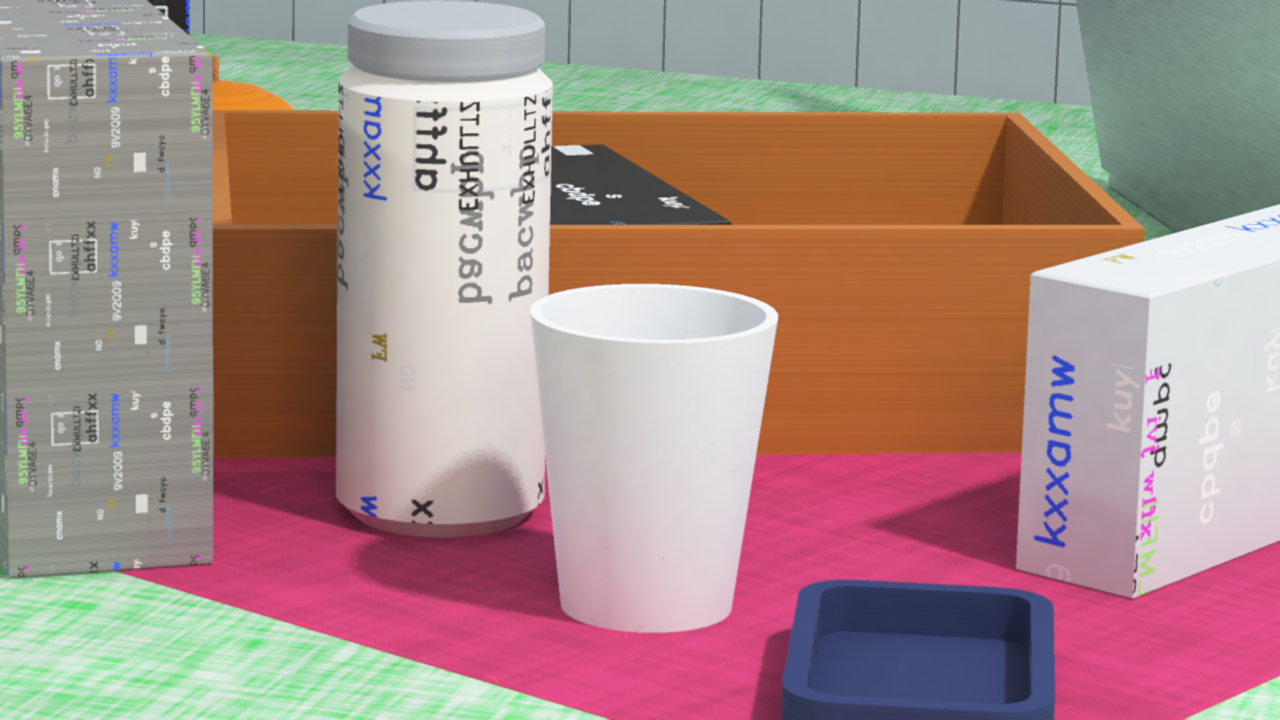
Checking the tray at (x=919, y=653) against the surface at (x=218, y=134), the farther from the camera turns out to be the surface at (x=218, y=134).
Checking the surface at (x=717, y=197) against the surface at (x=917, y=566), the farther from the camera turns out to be the surface at (x=717, y=197).
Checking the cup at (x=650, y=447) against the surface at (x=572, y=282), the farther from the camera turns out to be the surface at (x=572, y=282).
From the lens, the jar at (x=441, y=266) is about 1184 millimetres away.
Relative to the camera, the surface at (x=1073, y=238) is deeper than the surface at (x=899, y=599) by 185 millimetres.
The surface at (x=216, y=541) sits 1201 millimetres from the camera.
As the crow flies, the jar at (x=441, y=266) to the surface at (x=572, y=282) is 111 millimetres.
